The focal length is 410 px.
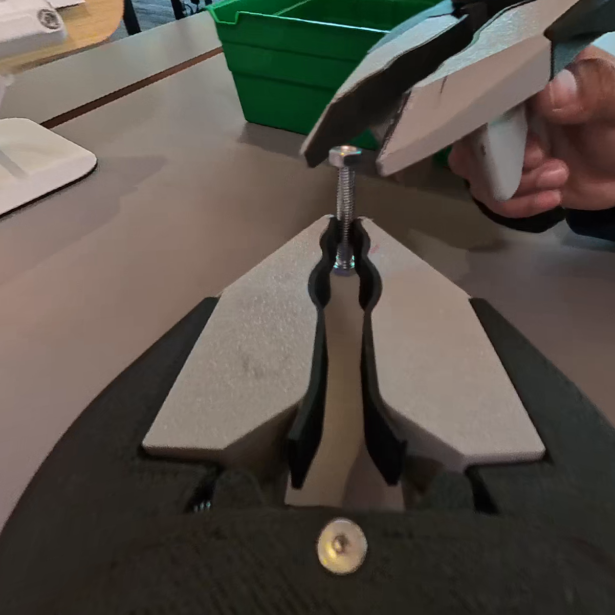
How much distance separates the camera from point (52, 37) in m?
0.261

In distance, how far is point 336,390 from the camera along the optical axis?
210mm

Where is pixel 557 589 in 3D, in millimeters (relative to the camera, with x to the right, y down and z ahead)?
(28, 31, 48)

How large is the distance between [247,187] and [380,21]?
28.7 cm

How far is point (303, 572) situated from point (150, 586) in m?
0.017

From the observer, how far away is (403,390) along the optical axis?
0.075m

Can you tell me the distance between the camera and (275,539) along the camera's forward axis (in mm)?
55

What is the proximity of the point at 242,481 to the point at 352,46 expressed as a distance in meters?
0.313

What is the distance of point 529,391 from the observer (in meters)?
0.072

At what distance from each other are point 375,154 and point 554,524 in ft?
1.122

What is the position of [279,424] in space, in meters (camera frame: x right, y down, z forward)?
(-0.004, 0.019, 0.072)

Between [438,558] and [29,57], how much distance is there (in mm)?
346

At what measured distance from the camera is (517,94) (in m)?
0.112

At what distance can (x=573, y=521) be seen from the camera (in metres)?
0.056

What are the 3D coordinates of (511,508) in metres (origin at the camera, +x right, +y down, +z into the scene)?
(0.029, 0.027, 0.058)

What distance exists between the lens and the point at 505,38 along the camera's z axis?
4.48 inches

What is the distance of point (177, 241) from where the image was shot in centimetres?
29.2
